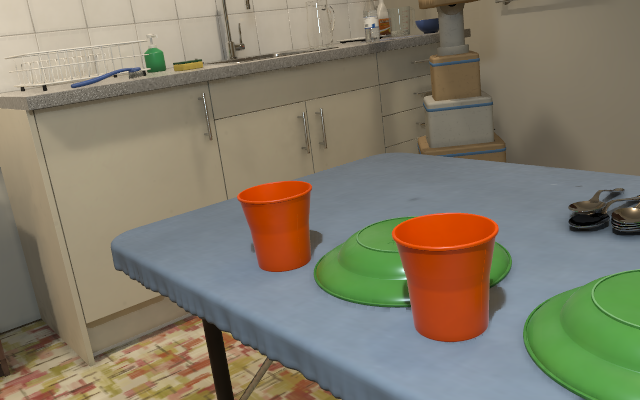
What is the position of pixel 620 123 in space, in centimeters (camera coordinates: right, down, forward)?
(146.7, -37.3, 297.0)

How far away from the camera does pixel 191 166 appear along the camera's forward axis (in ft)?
7.189

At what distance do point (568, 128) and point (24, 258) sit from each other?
8.735 ft

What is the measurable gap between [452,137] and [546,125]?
110.5 cm

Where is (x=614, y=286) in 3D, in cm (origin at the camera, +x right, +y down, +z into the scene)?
(22.9, 6.7, 47.3)

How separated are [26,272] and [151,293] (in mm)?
641

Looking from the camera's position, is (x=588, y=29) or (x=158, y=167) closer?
(x=158, y=167)

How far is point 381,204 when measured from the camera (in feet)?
2.898

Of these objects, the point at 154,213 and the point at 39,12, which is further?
the point at 39,12

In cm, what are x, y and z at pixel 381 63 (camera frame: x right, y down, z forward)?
(27.5, -61.0, 271.9)

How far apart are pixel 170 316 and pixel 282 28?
5.080 feet

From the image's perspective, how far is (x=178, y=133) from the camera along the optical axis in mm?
2142

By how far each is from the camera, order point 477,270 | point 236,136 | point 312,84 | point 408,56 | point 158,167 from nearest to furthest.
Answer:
point 477,270 < point 158,167 < point 236,136 < point 312,84 < point 408,56

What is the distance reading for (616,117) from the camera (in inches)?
117.22

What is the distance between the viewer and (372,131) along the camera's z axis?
107.85 inches

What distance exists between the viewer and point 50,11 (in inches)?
92.83

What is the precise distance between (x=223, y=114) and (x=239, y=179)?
255 mm

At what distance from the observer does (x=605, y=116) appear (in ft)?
9.901

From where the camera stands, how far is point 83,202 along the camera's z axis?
196.4 centimetres

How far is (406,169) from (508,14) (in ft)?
8.372

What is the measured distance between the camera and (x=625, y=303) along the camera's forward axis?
0.445m

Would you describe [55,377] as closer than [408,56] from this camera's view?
Yes

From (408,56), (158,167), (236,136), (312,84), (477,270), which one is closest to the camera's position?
(477,270)
